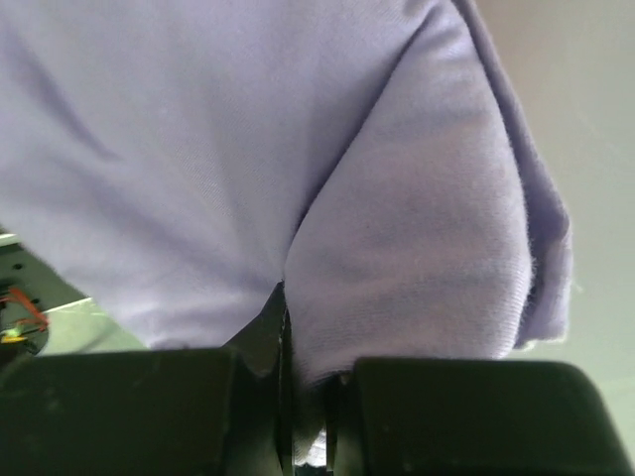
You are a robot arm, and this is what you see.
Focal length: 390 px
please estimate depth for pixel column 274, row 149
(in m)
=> approximately 0.148 metres
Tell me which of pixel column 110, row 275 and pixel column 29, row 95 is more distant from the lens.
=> pixel column 110, row 275
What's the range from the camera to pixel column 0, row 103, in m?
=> approximately 0.156 metres
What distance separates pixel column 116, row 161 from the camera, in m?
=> approximately 0.166 metres
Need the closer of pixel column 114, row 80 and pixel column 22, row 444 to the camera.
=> pixel column 22, row 444
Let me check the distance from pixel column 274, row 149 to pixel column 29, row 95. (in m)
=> approximately 0.103 metres
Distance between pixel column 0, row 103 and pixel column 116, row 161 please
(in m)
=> approximately 0.048 metres
